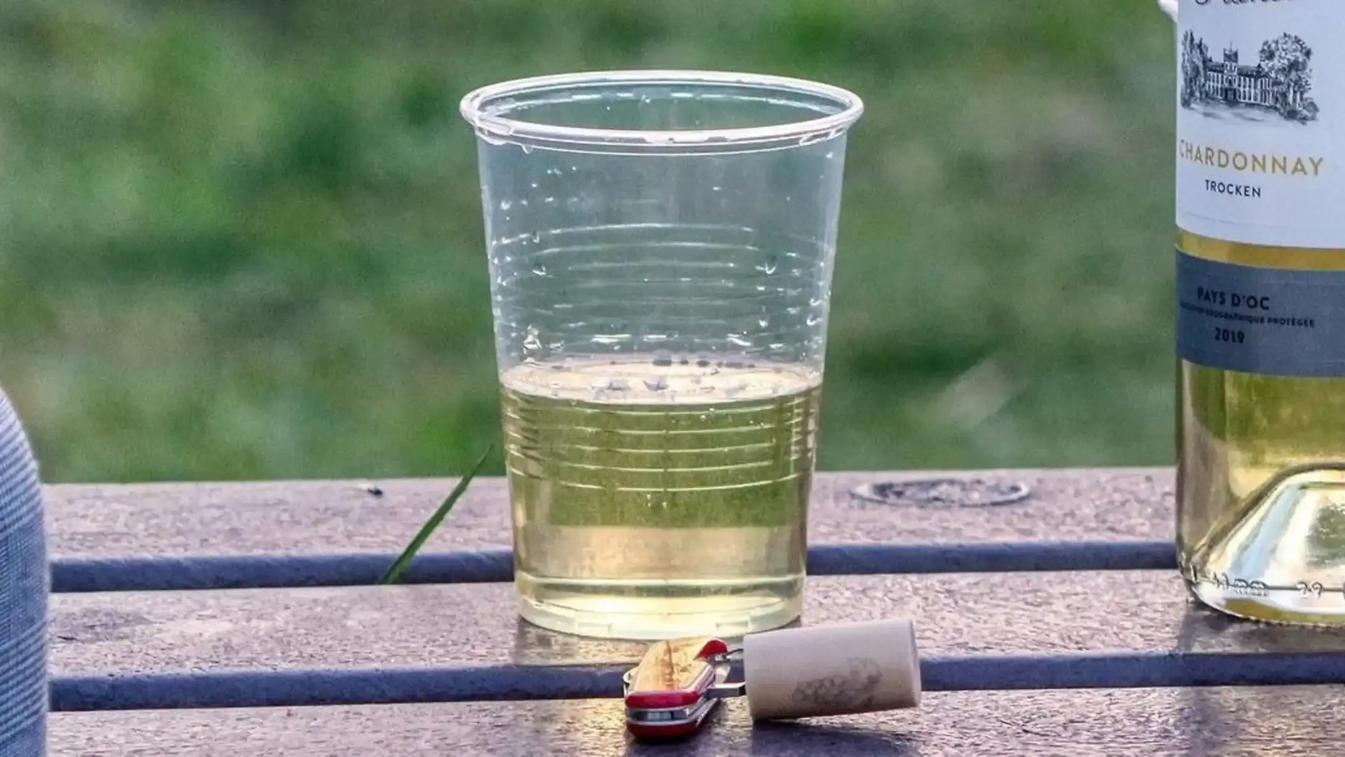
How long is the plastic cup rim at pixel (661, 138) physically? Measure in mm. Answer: Approx. 97 millimeters.
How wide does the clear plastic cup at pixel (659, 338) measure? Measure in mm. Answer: Approx. 80 millimeters.
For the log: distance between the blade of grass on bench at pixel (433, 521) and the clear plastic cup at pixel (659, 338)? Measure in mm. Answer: Approx. 103 millimeters.
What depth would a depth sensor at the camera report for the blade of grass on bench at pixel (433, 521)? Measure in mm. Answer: Approx. 851 millimeters.
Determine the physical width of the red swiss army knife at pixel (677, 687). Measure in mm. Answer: Approx. 21 millimeters.
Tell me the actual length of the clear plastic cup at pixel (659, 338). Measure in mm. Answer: Approx. 138 millimeters.
